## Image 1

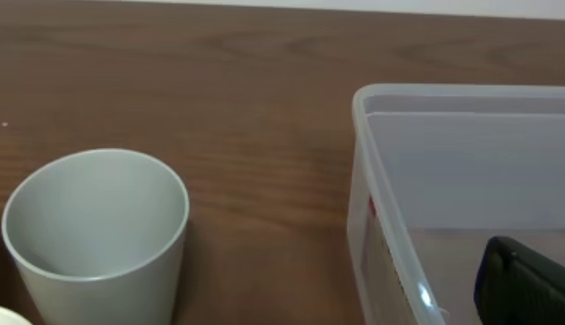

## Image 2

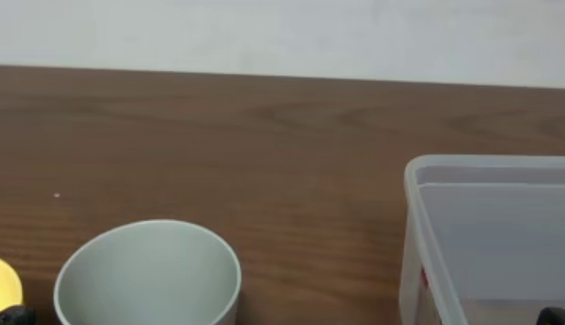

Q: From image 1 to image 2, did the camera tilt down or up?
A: Up
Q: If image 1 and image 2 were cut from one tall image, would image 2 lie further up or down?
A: Up
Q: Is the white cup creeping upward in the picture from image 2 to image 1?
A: Yes
